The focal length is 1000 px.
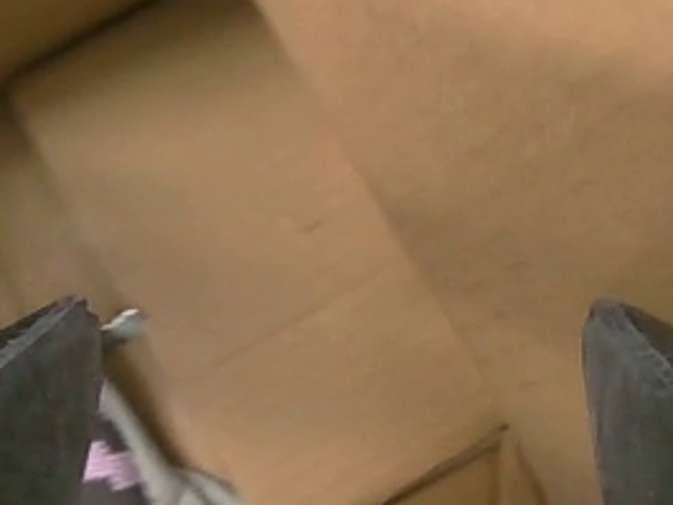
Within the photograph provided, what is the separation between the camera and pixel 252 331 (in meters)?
0.28

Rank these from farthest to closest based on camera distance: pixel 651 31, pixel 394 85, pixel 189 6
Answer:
pixel 189 6
pixel 394 85
pixel 651 31

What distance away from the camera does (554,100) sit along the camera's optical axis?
145mm

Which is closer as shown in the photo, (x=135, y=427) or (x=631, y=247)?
(x=631, y=247)

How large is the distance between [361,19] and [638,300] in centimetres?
6.7

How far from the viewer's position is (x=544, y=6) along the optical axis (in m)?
0.14

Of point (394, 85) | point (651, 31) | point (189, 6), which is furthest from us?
point (189, 6)

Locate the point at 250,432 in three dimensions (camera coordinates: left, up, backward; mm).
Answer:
(23, -49, -278)

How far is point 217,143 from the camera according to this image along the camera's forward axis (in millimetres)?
278

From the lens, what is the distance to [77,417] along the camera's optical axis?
141 mm

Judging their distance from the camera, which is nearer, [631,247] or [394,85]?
[631,247]

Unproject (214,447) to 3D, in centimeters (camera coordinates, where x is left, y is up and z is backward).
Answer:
(3.3, -5.4, -28.0)

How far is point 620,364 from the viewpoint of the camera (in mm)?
129

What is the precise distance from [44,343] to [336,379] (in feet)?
0.50

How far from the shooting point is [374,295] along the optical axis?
272mm

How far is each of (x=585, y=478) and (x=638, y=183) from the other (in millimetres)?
61

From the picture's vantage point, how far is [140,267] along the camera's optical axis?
0.28 metres

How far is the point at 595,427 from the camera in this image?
0.14m

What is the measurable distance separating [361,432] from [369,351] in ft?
0.07

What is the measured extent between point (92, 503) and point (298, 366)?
0.07 m

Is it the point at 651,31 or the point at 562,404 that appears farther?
the point at 562,404

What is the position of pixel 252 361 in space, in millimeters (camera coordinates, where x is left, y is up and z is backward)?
(23, -30, -278)

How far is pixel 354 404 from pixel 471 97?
0.13 m
